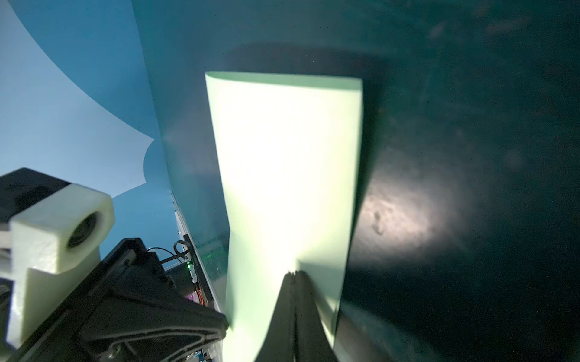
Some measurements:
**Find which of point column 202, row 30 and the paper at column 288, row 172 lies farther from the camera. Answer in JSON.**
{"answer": "point column 202, row 30"}

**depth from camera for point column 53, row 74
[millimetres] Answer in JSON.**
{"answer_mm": 429}

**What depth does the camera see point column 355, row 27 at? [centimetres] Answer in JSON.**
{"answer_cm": 4.7}

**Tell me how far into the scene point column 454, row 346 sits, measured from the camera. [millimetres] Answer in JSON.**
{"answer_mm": 46}

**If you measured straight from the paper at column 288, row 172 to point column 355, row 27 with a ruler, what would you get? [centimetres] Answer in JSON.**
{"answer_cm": 4.6}

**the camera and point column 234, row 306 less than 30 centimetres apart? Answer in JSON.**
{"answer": true}

